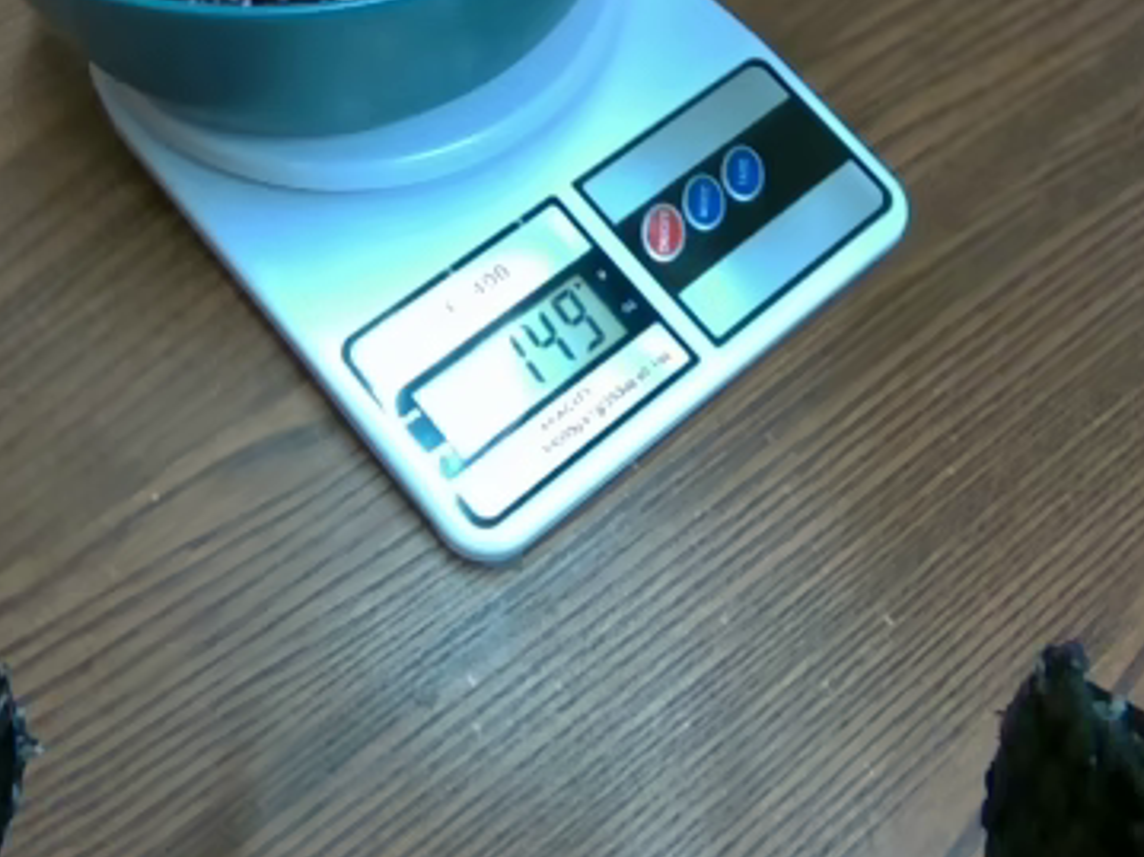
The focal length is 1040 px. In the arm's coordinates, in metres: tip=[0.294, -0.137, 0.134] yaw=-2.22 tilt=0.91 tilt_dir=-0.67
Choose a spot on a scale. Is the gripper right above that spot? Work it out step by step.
Scale: at (527, 259)
Spot straight below the gripper: (503, 798)
Offset right in the picture ≈ 0.004 m
Offset up in the picture ≈ 0.121 m
Picture right, in the arm's axes = (cos(yaw), sin(yaw)) = (cos(-2.22), sin(-2.22)) = (-0.605, -0.797)
Picture up, in the arm's axes = (-sin(yaw), cos(yaw)) = (0.797, -0.605)
Move = offset right × picture right + offset up × picture up = 0.004 × (-0.605, -0.797) + 0.121 × (0.797, -0.605) = (0.094, -0.076) m
Goal = tip + move = (0.294, -0.137) + (0.094, -0.076) = (0.388, -0.213) m
Length of the move = √(0.094² + (-0.076)²) = 0.121 m
Lined up (within 0.02 m)? 0.121 ≥ 0.02, so no
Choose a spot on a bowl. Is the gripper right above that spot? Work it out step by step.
Bowl: at (278, 68)
Spot straight below the gripper: (503, 798)
Offset right in the picture ≈ -0.046 m
Offset up in the picture ≈ 0.123 m
Picture right, in the arm's axes = (cos(yaw), sin(yaw)) = (cos(-2.22), sin(-2.22)) = (-0.605, -0.797)
Picture up, in the arm's axes = (-sin(yaw), cos(yaw)) = (0.797, -0.605)
Move = offset right × picture right + offset up × picture up = -0.046 × (-0.605, -0.797) + 0.123 × (0.797, -0.605) = (0.126, -0.038) m
Goal = tip + move = (0.294, -0.137) + (0.126, -0.038) = (0.420, -0.175) m
Length of the move = √(0.126² + (-0.038)²) = 0.132 m
Lined up (within 0.02 m)? 0.132 ≥ 0.02, so no
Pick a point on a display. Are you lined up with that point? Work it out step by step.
Display: at (562, 332)
Spot straight below the gripper: (503, 798)
Offset right in the picture ≈ 0.012 m
Offset up in the picture ≈ 0.102 m
Picture right, in the arm's axes = (cos(yaw), sin(yaw)) = (cos(-2.22), sin(-2.22)) = (-0.605, -0.797)
Picture up, in the arm's axes = (-sin(yaw), cos(yaw)) = (0.797, -0.605)
Move = offset right × picture right + offset up × picture up = 0.012 × (-0.605, -0.797) + 0.102 × (0.797, -0.605) = (0.074, -0.071) m
Goal = tip + move = (0.294, -0.137) + (0.074, -0.071) = (0.368, -0.208) m
Length of the move = √(0.074² + (-0.071)²) = 0.103 m
Lined up (within 0.02 m)? 0.103 ≥ 0.02, so no
